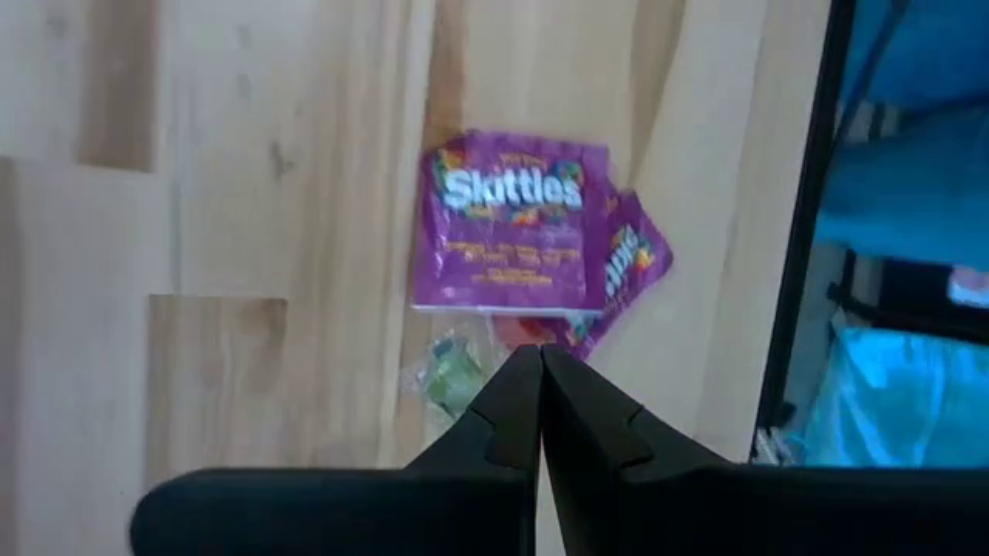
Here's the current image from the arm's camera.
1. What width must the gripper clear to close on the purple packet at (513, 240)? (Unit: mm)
79
